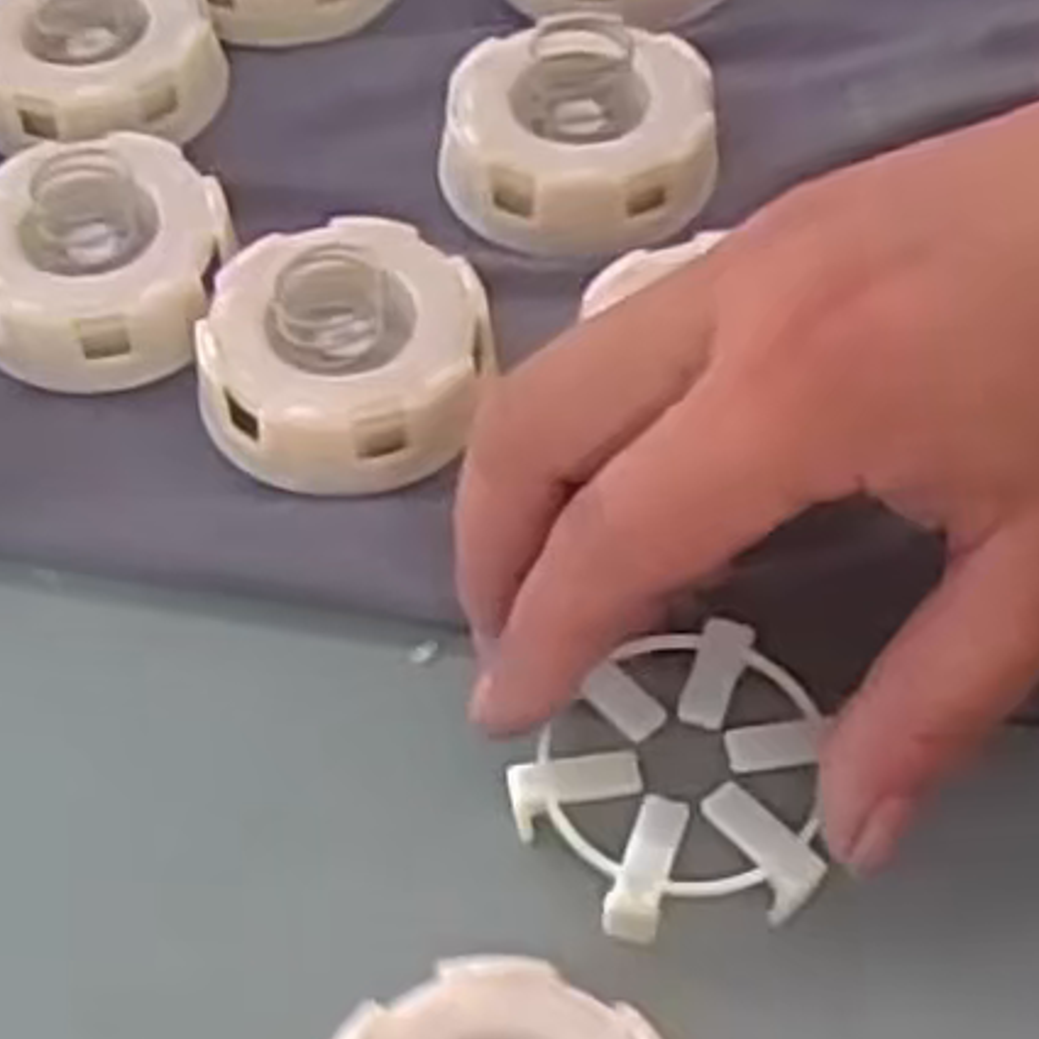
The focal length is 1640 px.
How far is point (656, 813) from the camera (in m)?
0.288
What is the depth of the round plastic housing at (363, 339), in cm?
34.6
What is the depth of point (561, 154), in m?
0.366
